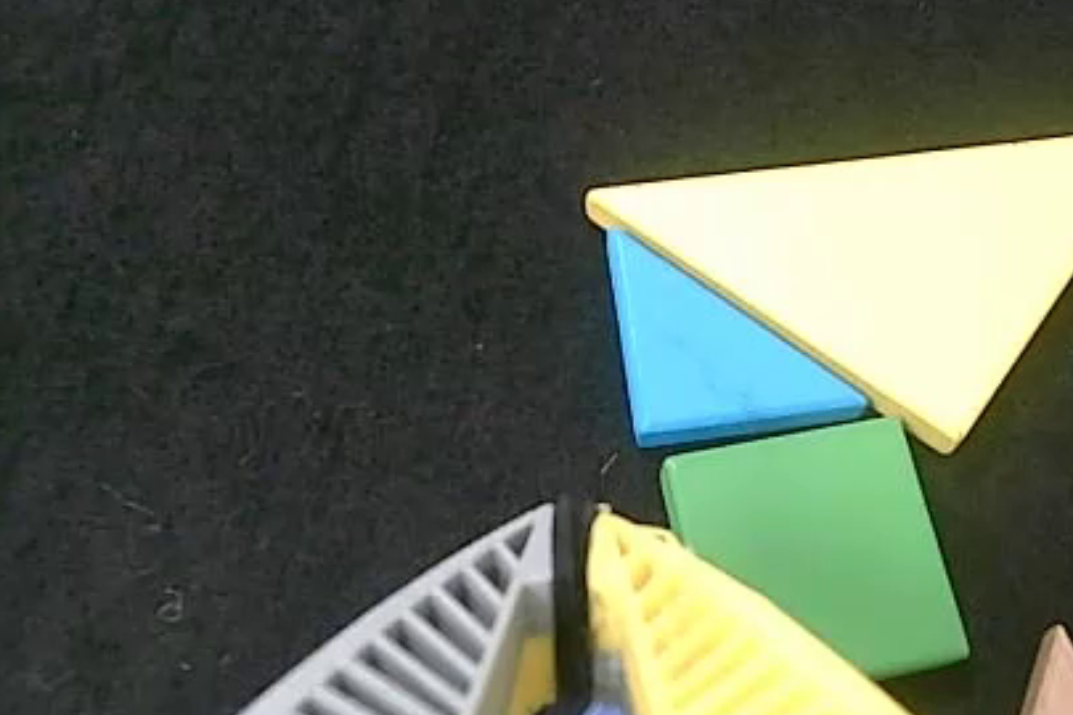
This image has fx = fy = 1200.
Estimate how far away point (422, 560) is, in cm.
17.3
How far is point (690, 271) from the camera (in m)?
0.184
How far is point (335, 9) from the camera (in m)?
0.211
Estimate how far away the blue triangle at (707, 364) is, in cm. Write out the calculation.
True size ≈ 2.4 cm
Endpoints: (653, 445), (742, 314)
Size in the image = sqrt((742 - 653)^2 + (445 - 314)^2) = 158 px
Distance = focal length * true size / size in the image = 1200 * 2.4 / 158 = 18.2 cm
